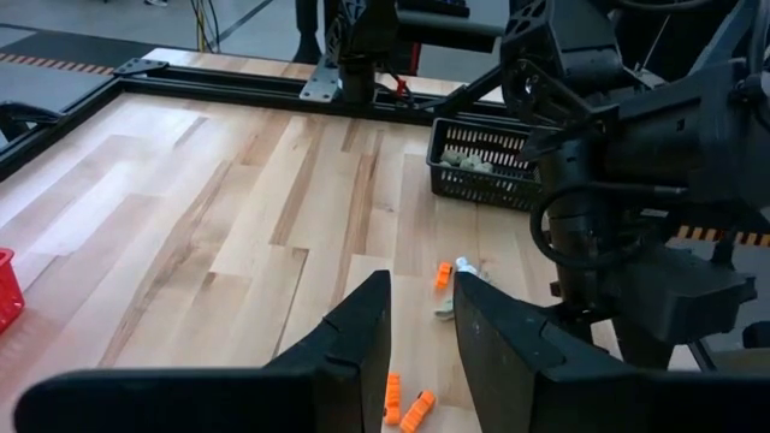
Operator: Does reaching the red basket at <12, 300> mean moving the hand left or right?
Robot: left
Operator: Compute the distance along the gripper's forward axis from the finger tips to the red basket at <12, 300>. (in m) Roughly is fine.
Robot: about 0.17m
